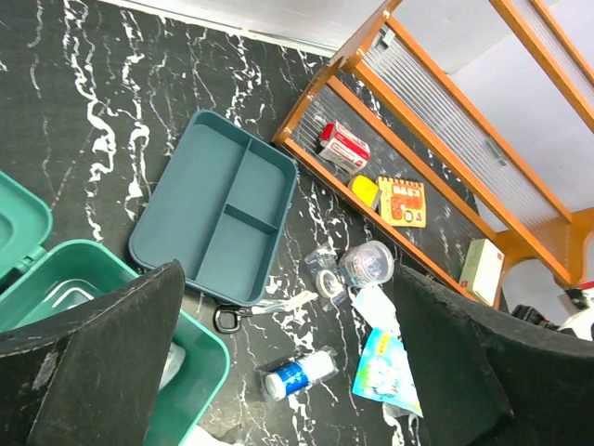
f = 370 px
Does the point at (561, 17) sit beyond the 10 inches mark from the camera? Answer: yes
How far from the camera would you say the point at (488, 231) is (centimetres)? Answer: 70.2
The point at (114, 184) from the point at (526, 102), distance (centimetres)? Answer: 78.7
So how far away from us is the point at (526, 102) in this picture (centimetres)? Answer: 73.9
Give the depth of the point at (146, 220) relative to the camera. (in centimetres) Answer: 40.0
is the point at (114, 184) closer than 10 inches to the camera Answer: no
